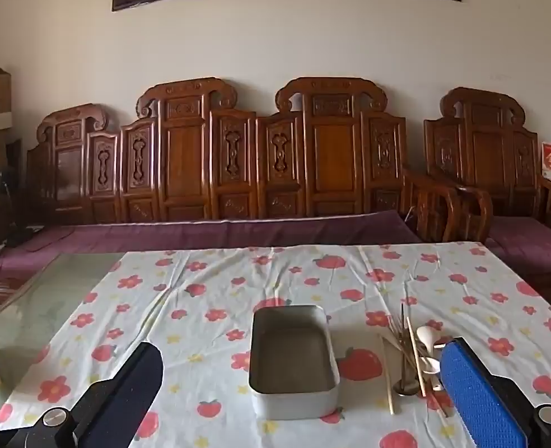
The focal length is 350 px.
1. Which is closer to the camera if you compare the surface at (99, 213) and the surface at (201, 267)?
the surface at (201, 267)
2. Given the surface at (60, 329) and the surface at (243, 196), return the one closer to the camera.
the surface at (60, 329)
3. Work out how far the surface at (103, 74) is from the camera's viewpoint. A rough figure will do.
around 5 ft
